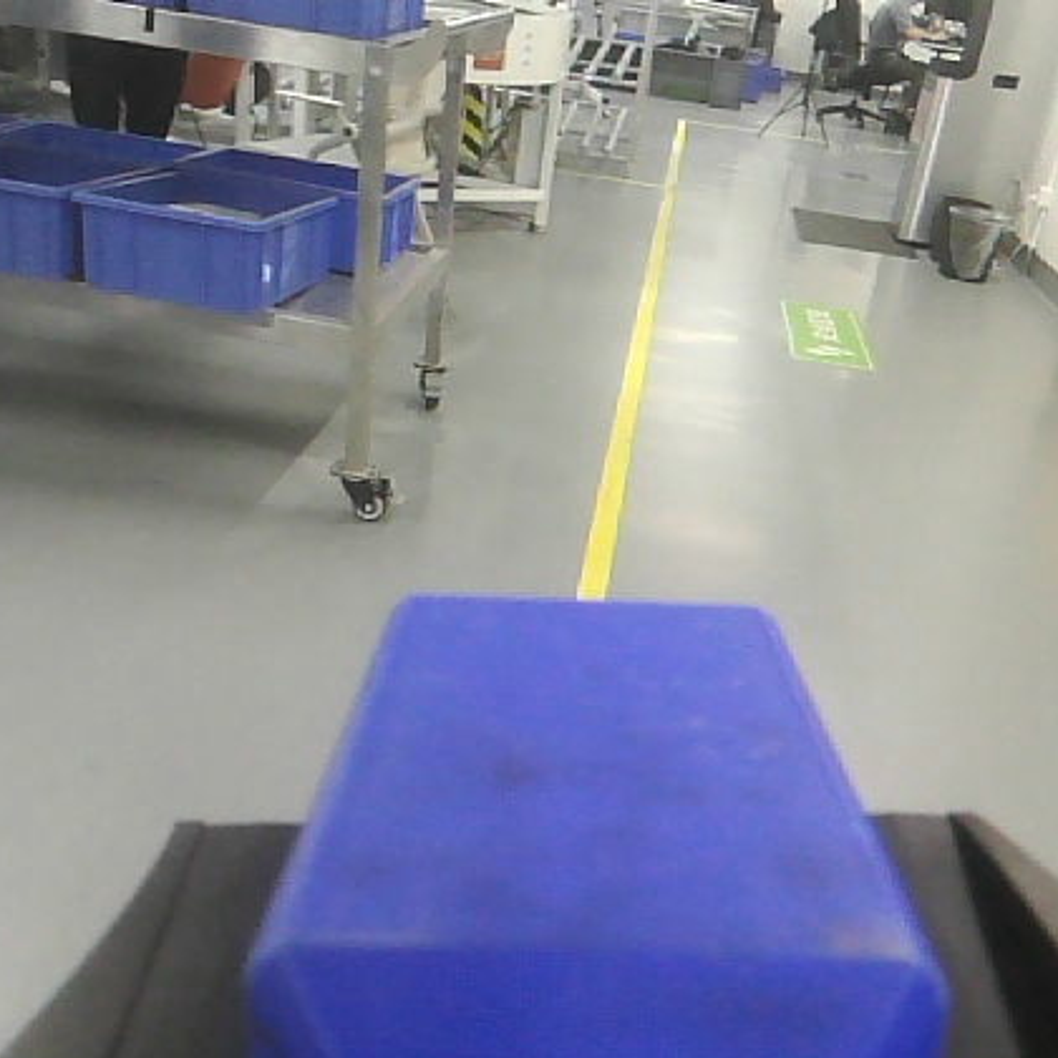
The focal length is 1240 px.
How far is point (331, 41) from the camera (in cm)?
206.3
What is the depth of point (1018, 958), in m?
0.091
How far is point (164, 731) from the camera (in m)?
1.715
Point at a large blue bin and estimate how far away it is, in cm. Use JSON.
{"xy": [590, 950], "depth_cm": 7.4}
